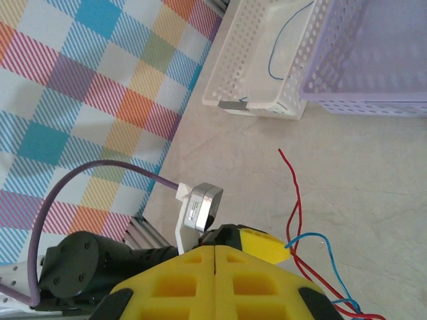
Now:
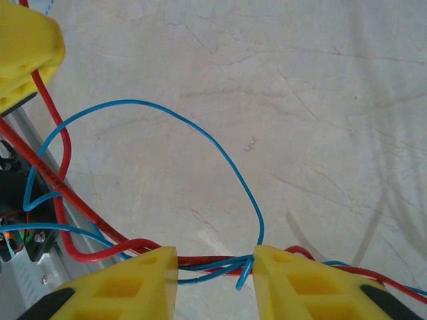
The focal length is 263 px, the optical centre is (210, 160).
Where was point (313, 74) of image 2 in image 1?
[347, 201]
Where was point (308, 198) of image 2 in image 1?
[363, 273]
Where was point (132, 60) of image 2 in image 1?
[233, 194]
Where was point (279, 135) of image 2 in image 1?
[337, 237]
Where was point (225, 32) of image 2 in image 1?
[289, 177]
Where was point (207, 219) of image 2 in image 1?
hidden
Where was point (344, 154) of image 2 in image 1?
[375, 245]
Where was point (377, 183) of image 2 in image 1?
[397, 261]
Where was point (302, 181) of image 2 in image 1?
[356, 263]
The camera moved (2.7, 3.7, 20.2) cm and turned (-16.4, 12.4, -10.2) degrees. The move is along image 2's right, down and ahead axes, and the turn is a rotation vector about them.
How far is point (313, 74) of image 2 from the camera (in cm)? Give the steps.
Same point in image 1: (347, 201)
Lens distortion: small
Without the rotation = (347, 201) rotated by (16.4, -12.4, 10.2) degrees = (278, 142)
Disparity in y = 142 - 74 = 68 px
Pixels from centre = 142 - 160 = -18 px
Depth = (focal length * move down - pixels from centre * move ahead) / disparity = (263 * 3.7 - (-18) * 20.2) / 68 = (973.1 - (-363.6)) / 68 = 1336.7 / 68 = 19.7 cm
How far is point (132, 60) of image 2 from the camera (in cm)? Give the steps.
Same point in image 1: (233, 194)
Lens distortion: small
Without the rotation = (233, 194) rotated by (16.4, -12.4, 10.2) degrees = (176, 117)
Disparity in y = 117 - 60 = 57 px
Pixels from centre = 117 - 160 = -43 px
Depth = (focal length * move down - pixels from centre * move ahead) / disparity = (263 * 3.7 - (-43) * 20.2) / 57 = (973.1 - (-868.6)) / 57 = 1841.7 / 57 = 32.3 cm
